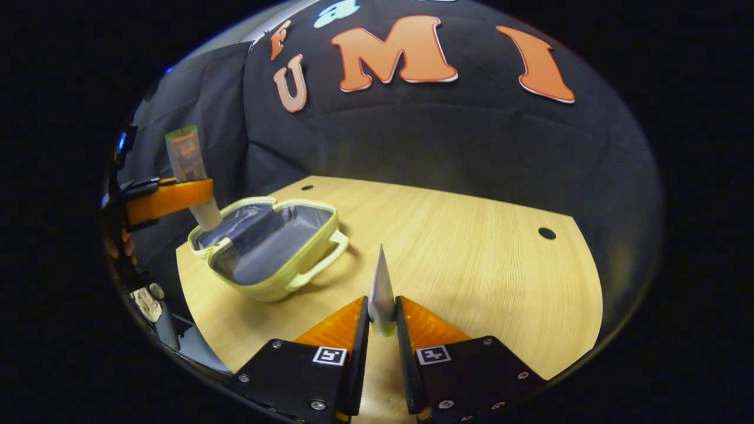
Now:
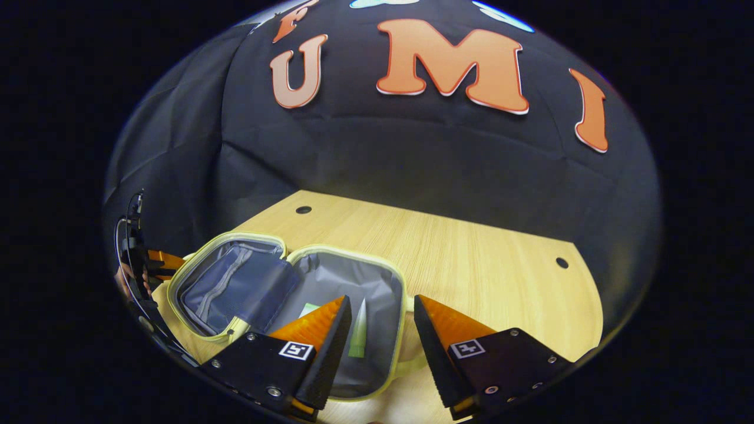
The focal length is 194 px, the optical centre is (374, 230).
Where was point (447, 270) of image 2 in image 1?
[394, 223]
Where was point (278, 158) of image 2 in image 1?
[291, 151]
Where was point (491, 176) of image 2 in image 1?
[447, 143]
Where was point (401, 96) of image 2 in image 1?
[358, 91]
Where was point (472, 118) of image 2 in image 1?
[414, 95]
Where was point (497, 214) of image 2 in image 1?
[466, 179]
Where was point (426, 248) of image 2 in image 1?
[385, 208]
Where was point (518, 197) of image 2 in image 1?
[481, 160]
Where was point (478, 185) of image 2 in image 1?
[438, 153]
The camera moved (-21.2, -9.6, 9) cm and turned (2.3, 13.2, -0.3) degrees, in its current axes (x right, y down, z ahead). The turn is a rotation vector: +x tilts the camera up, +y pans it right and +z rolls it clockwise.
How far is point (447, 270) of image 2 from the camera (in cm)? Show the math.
Same point in image 1: (394, 223)
Lens distortion: too large to triangulate
Estimated depth ≈ 37.7 cm
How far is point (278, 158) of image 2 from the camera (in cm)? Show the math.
Same point in image 1: (291, 151)
Lens distortion: too large to triangulate
Estimated depth ≈ 61.3 cm
